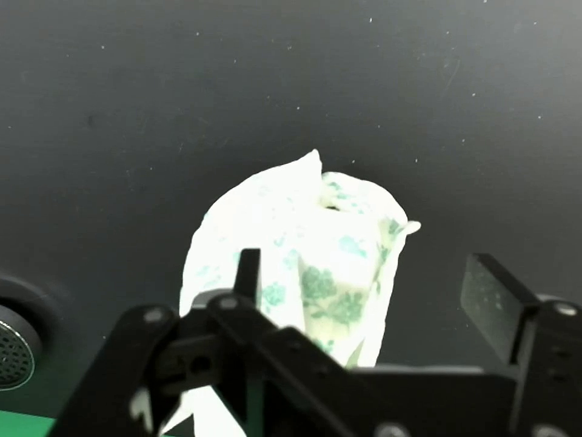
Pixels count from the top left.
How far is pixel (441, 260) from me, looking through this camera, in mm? 366
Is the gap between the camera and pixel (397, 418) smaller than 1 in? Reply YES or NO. NO
